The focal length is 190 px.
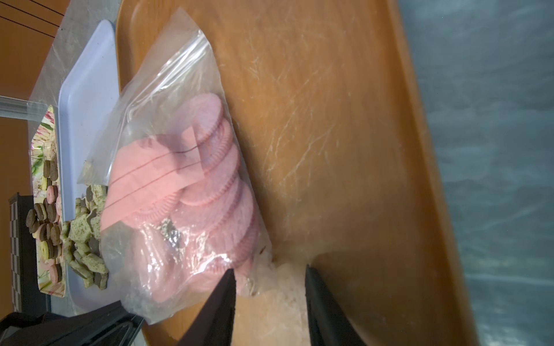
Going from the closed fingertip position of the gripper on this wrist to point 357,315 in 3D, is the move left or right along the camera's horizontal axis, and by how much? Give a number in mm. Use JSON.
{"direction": "right", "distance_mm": 38}

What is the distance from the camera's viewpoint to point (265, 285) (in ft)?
0.347

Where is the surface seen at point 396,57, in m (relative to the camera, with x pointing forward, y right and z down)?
(0.073, 0.047, -0.039)

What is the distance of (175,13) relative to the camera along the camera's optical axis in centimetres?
15.8

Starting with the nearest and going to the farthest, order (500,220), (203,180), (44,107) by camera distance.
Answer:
(500,220) < (203,180) < (44,107)

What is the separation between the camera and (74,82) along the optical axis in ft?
0.967

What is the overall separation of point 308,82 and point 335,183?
0.049 metres

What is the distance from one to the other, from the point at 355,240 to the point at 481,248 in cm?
4.0

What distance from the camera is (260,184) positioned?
0.114 meters

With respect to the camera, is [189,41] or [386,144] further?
[189,41]

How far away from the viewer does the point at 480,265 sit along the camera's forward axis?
68 millimetres

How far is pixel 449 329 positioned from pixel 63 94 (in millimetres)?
487

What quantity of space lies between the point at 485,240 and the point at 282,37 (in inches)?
4.69

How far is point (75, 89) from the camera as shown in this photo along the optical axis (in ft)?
0.987

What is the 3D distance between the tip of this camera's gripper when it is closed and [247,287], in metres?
0.015

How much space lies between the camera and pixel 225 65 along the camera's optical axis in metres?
0.128

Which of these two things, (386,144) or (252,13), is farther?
(252,13)

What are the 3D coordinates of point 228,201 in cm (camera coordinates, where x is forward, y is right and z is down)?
(10.0, -2.2, 1.6)

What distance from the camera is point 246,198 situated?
0.105 m

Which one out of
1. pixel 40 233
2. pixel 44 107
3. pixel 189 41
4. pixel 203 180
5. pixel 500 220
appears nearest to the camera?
pixel 500 220

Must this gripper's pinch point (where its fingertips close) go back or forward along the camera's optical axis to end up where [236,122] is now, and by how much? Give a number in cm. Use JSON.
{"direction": "forward", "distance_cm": 2.8}

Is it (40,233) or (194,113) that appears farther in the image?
(40,233)

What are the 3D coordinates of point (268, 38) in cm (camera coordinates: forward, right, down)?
(11.0, -0.1, -6.9)

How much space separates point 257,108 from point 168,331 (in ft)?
0.616

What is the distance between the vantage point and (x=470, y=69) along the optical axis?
69 millimetres

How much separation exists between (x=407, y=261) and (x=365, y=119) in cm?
5.6

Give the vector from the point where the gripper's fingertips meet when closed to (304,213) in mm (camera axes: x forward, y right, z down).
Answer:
(4, 16, -30)
